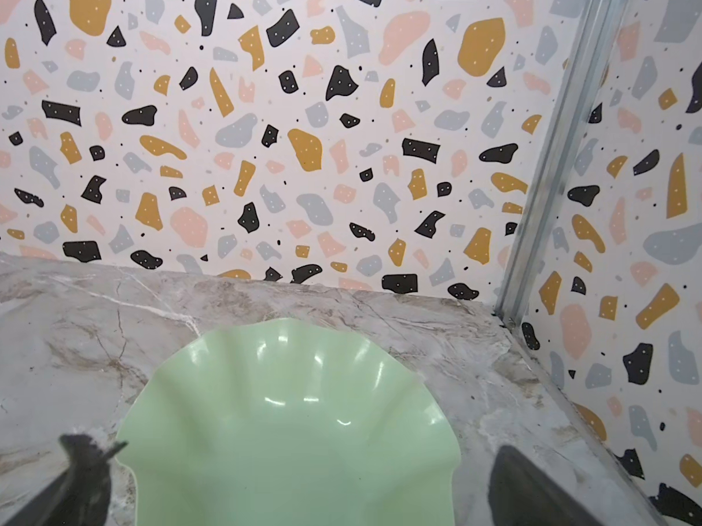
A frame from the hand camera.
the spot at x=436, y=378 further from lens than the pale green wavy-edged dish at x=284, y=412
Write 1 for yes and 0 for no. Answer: 1
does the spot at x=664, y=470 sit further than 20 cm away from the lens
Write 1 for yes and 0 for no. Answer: 1
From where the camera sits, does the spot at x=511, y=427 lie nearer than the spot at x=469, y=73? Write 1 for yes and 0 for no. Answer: 1
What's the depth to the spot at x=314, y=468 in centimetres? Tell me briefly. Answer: Somewhere near 30.7 cm.
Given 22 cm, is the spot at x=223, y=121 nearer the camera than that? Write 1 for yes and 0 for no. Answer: 0
